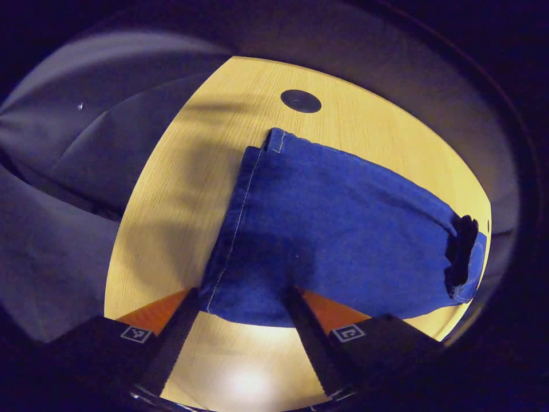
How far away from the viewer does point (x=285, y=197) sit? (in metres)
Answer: Roughly 0.15 metres.
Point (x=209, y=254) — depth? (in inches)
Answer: The camera is 5 inches from point (x=209, y=254).
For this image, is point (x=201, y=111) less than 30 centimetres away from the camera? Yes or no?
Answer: yes
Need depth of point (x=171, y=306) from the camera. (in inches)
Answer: 4 inches, roughly.
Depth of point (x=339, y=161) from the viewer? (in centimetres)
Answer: Roughly 17 centimetres from the viewpoint.
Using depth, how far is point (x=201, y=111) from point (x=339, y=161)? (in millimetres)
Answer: About 161 millimetres apart.
